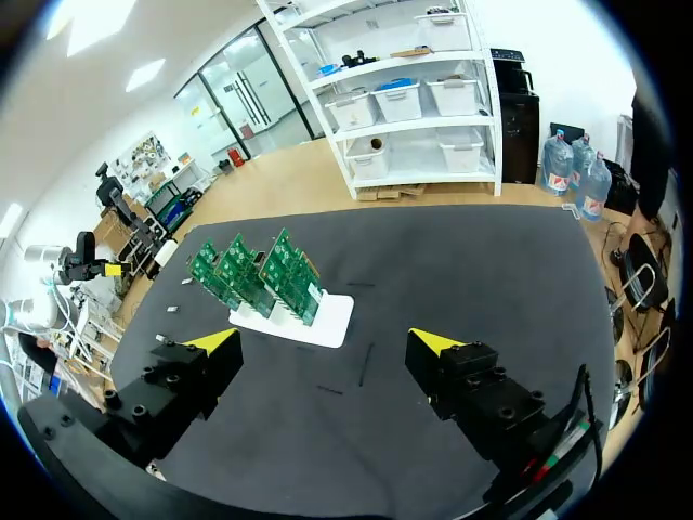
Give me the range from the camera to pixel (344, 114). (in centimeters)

128 centimeters

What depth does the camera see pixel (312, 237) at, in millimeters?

459 millimeters

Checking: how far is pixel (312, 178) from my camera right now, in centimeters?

240 centimeters

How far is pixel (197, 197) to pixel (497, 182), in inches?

177 inches

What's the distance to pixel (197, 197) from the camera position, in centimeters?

373 centimeters

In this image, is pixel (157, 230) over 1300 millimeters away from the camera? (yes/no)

yes

